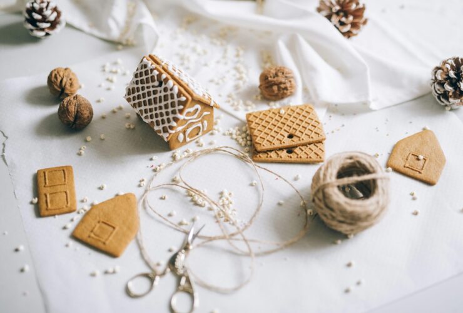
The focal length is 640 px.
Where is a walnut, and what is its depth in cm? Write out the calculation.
Location: (277, 82)
Edge pixels: (259, 87), (293, 79)
Size in pixels = sqrt((293 - 259)^2 + (87 - 79)^2) = 35 px
Actual size: about 3.9 cm
Depth = focal length * actual size / size in pixels = 640 * 3.9 / 35 = 71.3 cm
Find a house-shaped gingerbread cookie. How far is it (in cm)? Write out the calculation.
Location: (170, 101)
Edge pixels: (136, 68), (205, 133)
Size in pixels = sqrt((205 - 136)^2 + (133 - 68)^2) = 95 px
Actual size: about 9.4 cm
Depth = focal length * actual size / size in pixels = 640 * 9.4 / 95 = 63.3 cm
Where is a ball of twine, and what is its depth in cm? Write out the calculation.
Location: (350, 192)
Edge pixels: (343, 233), (358, 152)
Size in pixels = sqrt((358 - 343)^2 + (233 - 152)^2) = 82 px
Actual size: about 7.4 cm
Depth = focal length * actual size / size in pixels = 640 * 7.4 / 82 = 57.8 cm
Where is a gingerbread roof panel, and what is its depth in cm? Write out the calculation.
Location: (156, 97)
Edge pixels: (138, 64), (174, 132)
Size in pixels = sqrt((174 - 138)^2 + (132 - 64)^2) = 77 px
Actual size: about 7.6 cm
Depth = focal length * actual size / size in pixels = 640 * 7.6 / 77 = 63.2 cm
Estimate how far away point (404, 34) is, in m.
0.78
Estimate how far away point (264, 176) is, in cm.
64.3
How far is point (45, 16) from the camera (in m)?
0.73
